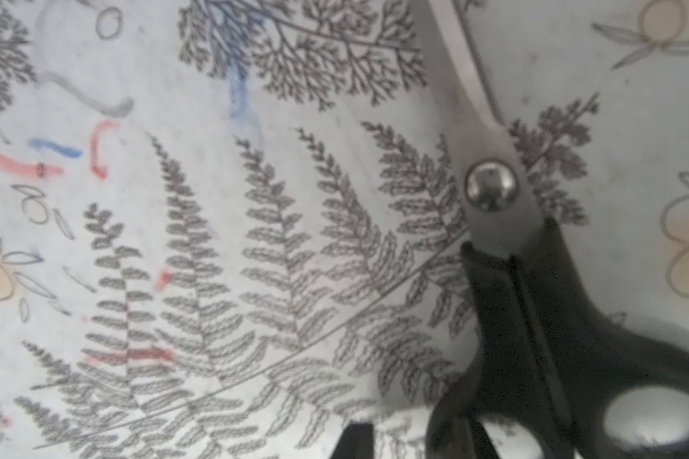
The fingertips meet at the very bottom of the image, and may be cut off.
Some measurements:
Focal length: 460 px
jaw tip to the scissors at pixel (555,364) distance: 0.03 m.
